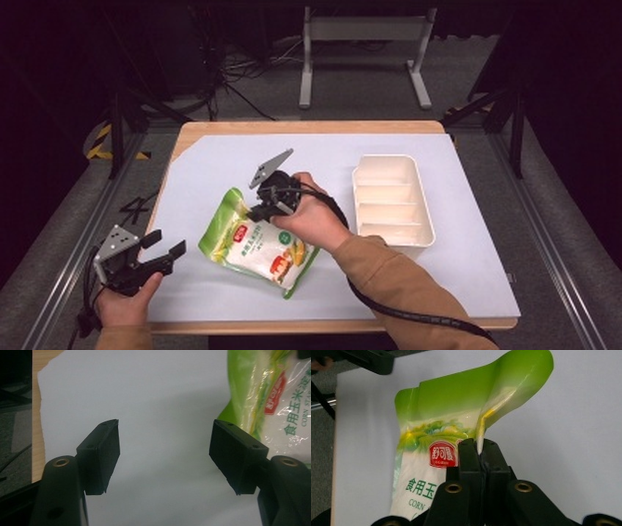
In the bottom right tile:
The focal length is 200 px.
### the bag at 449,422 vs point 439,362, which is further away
point 439,362

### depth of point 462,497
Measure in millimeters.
65 mm

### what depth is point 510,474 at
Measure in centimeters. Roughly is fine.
8 cm

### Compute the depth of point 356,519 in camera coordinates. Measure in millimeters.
211 mm

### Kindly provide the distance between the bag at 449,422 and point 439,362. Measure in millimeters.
204 mm

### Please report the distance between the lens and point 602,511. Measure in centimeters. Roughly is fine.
20 cm

